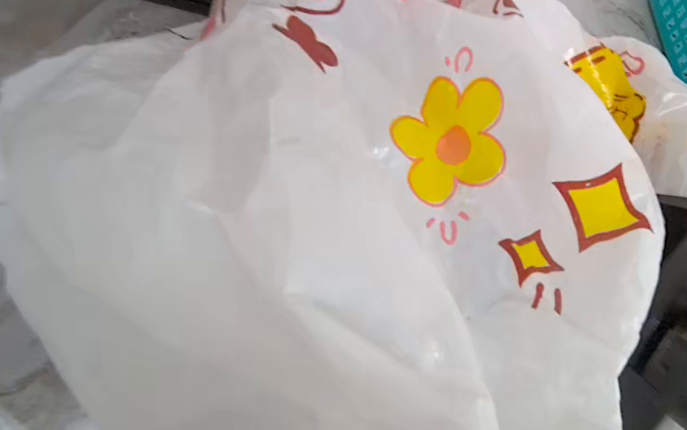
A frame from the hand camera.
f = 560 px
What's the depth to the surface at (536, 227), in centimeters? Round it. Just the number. 16
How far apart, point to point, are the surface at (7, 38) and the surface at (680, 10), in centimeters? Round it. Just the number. 40
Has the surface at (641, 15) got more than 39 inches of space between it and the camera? Nope.
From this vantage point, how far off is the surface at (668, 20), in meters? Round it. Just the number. 0.38
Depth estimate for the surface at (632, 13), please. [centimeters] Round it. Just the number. 40
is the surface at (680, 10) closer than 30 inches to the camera Yep.
